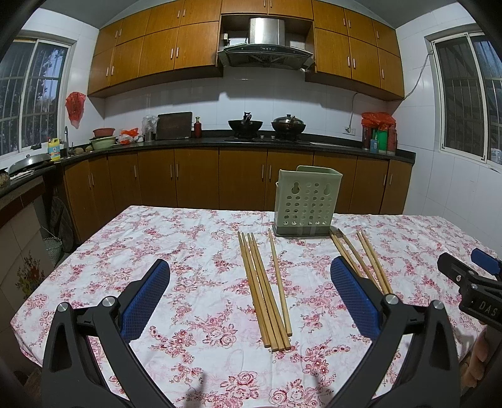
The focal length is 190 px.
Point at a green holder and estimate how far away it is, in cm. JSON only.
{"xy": [306, 202], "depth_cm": 39.1}
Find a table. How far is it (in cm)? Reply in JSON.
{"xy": [176, 238], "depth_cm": 38.9}
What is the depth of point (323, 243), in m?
0.395
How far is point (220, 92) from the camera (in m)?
1.835
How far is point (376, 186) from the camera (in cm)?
157.9
